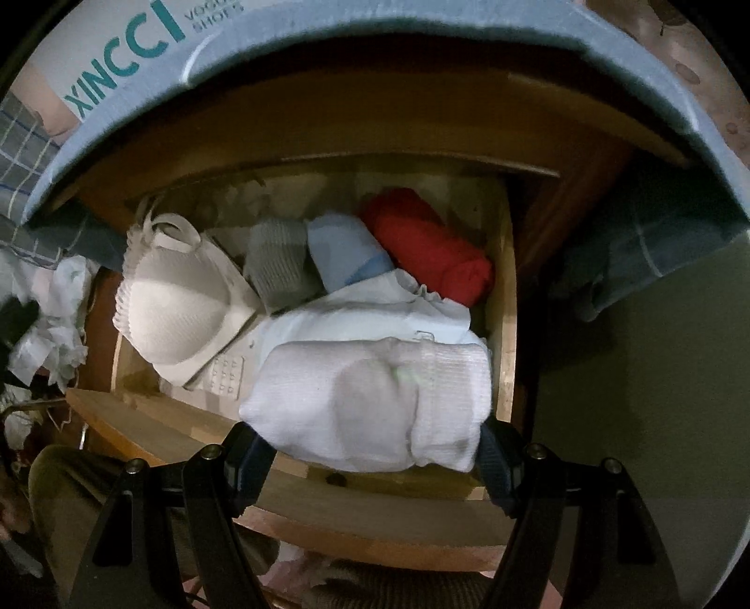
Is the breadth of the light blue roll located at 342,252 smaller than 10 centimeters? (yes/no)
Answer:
yes
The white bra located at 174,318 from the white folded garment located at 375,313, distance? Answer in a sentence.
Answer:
Measured in 3D, the distance from the white bra to the white folded garment is 19.1 centimeters.
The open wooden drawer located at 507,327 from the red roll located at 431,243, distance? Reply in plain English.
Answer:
Straight-line distance, the open wooden drawer to the red roll located at 431,243: 8.4 centimeters.
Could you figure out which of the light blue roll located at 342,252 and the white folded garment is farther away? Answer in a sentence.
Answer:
Of the light blue roll located at 342,252 and the white folded garment, the camera is farther from the light blue roll.
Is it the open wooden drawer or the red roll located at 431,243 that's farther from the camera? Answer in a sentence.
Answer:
Measured from the camera, the farther of the open wooden drawer and the red roll located at 431,243 is the red roll.
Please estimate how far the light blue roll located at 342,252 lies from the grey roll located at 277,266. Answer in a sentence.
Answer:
distance from the light blue roll located at 342,252 to the grey roll located at 277,266 is roughly 6.0 centimeters
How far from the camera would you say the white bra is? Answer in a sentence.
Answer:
The scene depth at the white bra is 22.5 centimeters.
